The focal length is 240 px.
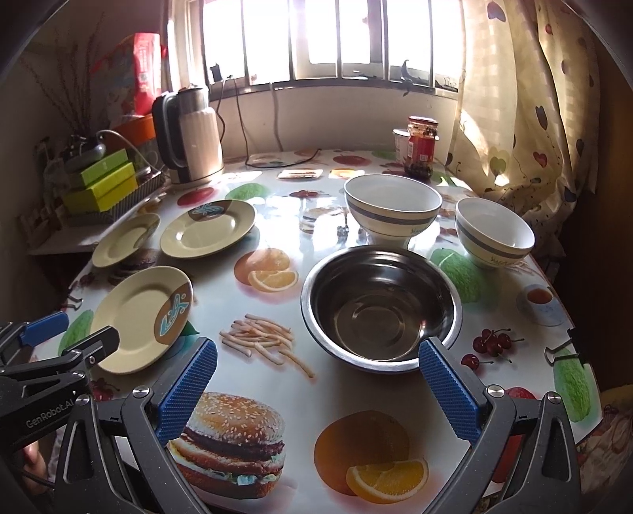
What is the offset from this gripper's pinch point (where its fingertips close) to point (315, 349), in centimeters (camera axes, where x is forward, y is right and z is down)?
(6.5, -0.1, 3.0)

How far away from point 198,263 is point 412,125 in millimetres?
471

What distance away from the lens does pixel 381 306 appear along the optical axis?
8.47 inches

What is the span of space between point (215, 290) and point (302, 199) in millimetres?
227

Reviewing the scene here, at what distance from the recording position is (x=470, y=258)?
0.262 m

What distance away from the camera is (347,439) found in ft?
0.443

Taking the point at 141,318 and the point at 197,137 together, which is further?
the point at 197,137

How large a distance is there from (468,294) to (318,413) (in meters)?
0.193

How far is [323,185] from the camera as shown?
0.442 metres

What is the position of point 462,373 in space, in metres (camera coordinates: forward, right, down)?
(0.074, 0.056, 0.040)

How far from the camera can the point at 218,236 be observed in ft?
1.035

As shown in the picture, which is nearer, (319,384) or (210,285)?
(319,384)

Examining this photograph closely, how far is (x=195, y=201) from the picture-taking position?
0.430 m

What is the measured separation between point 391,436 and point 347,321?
4.09 inches

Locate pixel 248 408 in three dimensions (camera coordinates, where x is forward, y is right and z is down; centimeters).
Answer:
(15.4, -5.0, 10.4)

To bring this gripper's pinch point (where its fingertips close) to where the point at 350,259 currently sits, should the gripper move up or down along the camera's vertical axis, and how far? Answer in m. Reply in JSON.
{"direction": "up", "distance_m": 0.045}

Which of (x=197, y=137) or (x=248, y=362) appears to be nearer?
(x=248, y=362)

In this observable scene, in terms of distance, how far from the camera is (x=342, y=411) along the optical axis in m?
0.152

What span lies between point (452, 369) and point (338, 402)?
105 millimetres

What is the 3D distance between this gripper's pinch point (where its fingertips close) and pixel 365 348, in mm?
75

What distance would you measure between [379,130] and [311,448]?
0.757 m

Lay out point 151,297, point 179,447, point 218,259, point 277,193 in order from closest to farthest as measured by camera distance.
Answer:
point 179,447 → point 151,297 → point 218,259 → point 277,193

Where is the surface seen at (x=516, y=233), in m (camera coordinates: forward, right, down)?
(0.232, 0.259, -0.046)

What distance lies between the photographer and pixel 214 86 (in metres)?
0.565

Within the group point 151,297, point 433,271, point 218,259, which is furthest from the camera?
point 218,259

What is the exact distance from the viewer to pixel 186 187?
1.609 feet

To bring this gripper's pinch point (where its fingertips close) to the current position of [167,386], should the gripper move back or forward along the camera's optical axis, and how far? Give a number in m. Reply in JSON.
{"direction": "back", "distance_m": 0.060}
